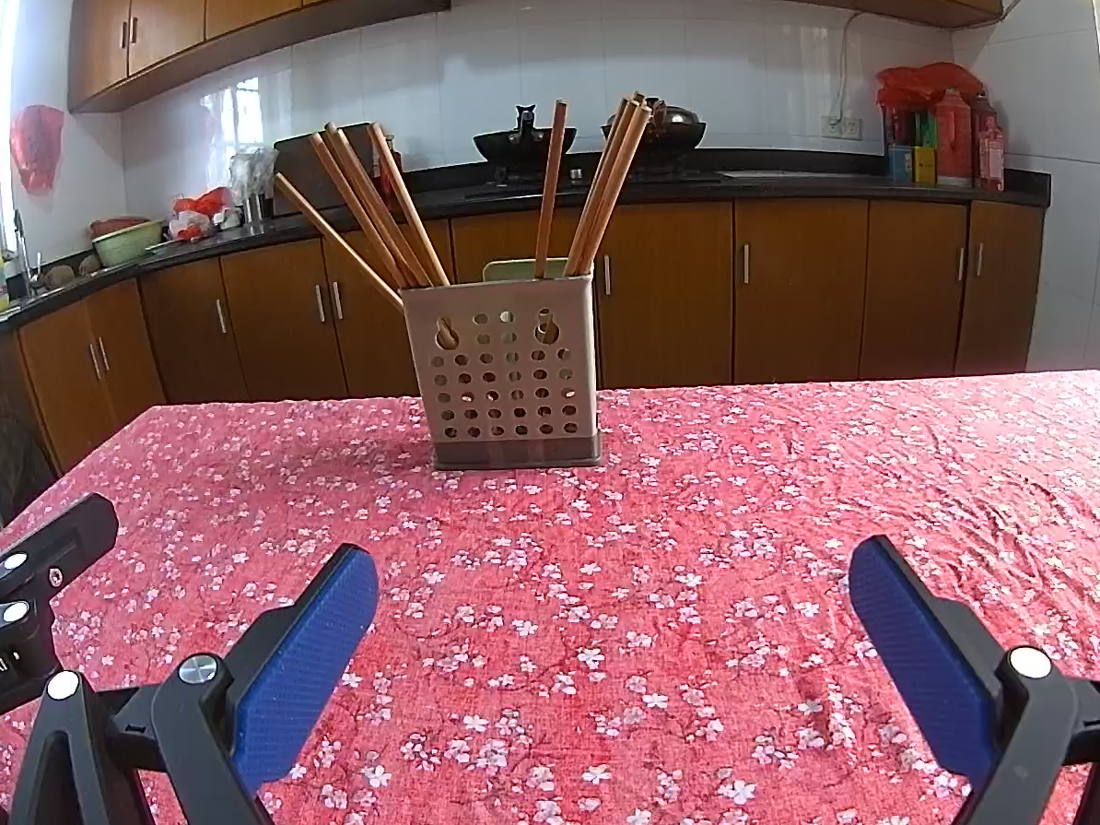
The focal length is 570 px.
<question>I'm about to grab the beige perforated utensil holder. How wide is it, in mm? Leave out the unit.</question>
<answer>128</answer>
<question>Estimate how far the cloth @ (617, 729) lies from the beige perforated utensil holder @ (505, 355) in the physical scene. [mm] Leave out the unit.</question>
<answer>250</answer>
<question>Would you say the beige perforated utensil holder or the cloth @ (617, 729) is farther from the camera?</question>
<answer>beige perforated utensil holder</answer>
